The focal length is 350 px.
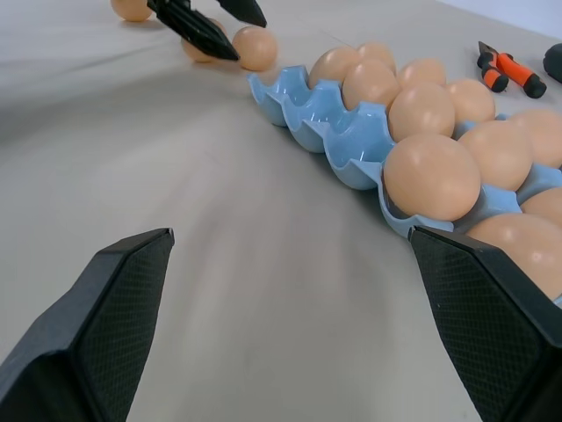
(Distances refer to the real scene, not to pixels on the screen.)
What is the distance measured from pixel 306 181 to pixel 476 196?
0.322ft

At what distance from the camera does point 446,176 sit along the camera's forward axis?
162mm

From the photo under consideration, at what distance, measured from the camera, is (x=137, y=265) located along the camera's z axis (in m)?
0.076

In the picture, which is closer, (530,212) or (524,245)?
(524,245)

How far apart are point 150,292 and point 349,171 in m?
0.140

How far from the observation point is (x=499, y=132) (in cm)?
19.4

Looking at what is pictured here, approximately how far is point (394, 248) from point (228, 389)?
0.112m

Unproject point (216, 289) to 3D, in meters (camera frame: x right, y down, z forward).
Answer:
(-0.027, 0.037, 0.158)

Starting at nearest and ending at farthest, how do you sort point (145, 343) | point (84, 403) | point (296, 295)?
point (84, 403) < point (145, 343) < point (296, 295)

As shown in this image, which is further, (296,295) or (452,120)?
(452,120)

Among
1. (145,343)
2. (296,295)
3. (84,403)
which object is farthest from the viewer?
(296,295)

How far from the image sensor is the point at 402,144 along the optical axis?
0.178 m

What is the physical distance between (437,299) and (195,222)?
13.2 centimetres

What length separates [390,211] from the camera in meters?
0.182

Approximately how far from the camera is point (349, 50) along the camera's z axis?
0.281 metres

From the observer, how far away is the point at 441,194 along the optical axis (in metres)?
0.161

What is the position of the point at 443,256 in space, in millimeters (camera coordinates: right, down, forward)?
(41, 12, 84)

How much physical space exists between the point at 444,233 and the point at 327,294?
0.081 m

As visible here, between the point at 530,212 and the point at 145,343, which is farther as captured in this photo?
the point at 530,212

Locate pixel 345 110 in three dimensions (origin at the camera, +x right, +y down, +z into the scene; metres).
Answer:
(0.049, -0.070, 0.248)

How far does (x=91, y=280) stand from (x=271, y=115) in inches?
8.52

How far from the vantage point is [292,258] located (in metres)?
0.176

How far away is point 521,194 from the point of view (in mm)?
189
